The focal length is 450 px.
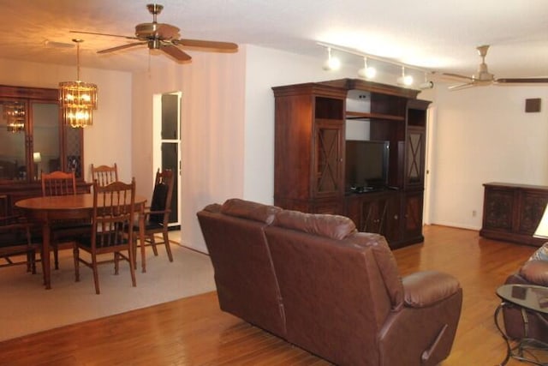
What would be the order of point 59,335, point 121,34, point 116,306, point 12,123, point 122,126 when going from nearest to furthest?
1. point 59,335
2. point 116,306
3. point 121,34
4. point 12,123
5. point 122,126

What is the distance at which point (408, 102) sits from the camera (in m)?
6.09

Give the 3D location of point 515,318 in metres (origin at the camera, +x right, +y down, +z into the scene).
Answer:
(1.73, 0.97, 3.25)

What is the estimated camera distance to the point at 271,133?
17.6ft

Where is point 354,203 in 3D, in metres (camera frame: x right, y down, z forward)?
(0.98, 0.25, 5.56)

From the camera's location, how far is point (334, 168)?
5.27 m

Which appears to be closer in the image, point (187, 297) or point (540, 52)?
point (187, 297)

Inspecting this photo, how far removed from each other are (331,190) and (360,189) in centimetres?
77

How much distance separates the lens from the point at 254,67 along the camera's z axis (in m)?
5.16

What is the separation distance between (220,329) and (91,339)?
36.3 inches

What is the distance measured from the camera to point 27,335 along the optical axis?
3285 mm

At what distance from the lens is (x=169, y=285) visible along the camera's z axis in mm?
4480

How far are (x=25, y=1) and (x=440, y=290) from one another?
3.64m

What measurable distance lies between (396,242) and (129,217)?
3.60m

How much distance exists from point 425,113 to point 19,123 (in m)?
5.51

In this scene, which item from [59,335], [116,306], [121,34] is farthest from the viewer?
[121,34]

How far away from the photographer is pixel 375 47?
203 inches

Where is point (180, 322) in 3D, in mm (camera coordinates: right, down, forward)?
(-737, 1098, 3566)

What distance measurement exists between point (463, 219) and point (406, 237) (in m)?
1.96

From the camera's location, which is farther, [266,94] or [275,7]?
[266,94]

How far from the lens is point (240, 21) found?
411 cm

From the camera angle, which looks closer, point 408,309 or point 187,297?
point 408,309

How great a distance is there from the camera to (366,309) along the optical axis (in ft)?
7.86
